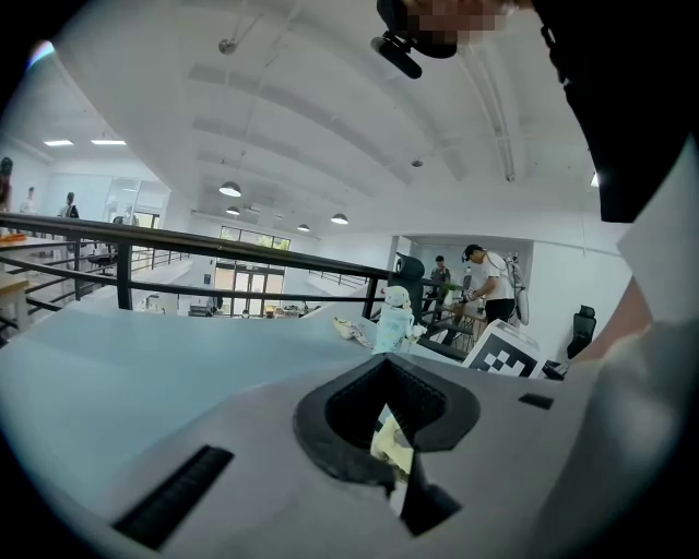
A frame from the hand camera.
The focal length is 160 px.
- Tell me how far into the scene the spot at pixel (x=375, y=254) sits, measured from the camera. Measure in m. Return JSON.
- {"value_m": 5.297}
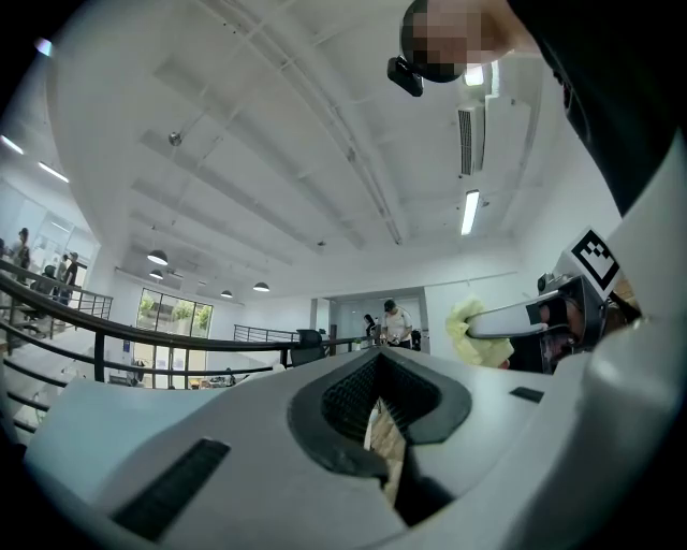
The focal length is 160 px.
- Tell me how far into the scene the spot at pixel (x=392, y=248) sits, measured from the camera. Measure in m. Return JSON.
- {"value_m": 4.360}
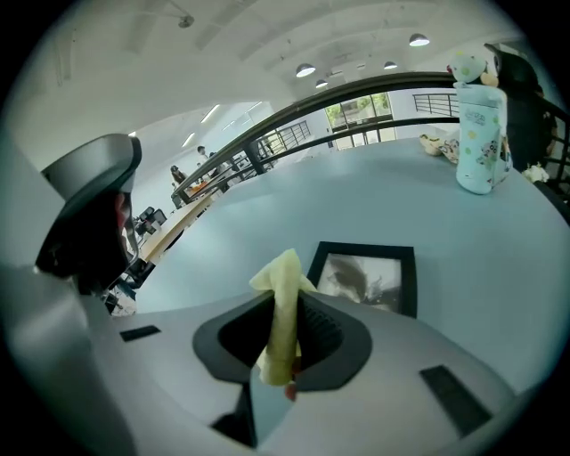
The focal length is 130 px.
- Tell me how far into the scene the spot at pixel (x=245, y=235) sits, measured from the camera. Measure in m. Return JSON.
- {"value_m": 0.284}
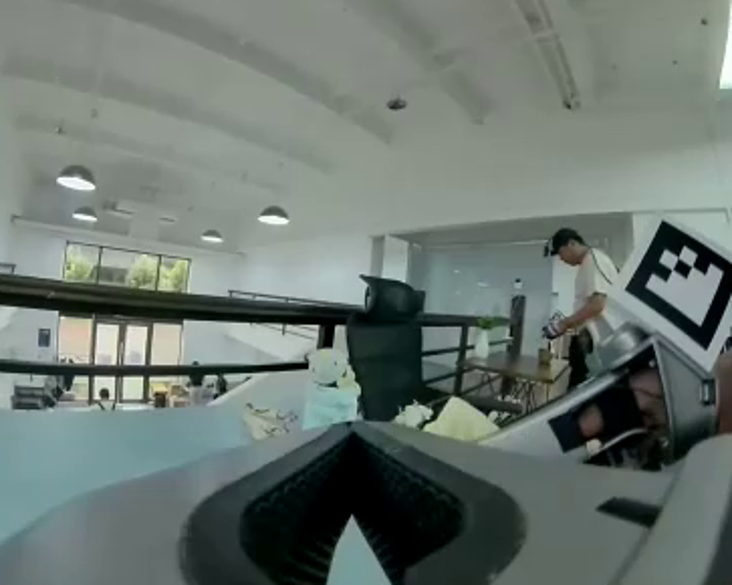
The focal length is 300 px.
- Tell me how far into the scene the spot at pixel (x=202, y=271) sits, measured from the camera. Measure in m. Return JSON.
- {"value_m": 5.863}
